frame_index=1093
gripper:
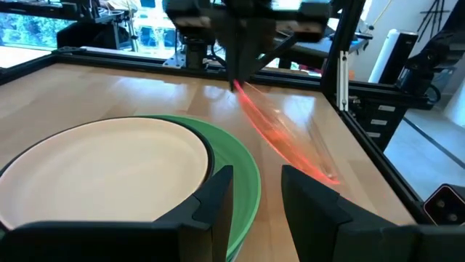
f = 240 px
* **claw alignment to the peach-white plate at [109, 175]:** Left: 157 mm, down: 83 mm
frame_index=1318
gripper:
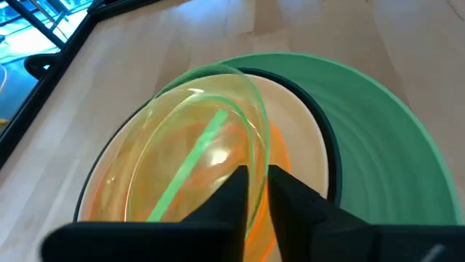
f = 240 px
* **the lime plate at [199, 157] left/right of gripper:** Left
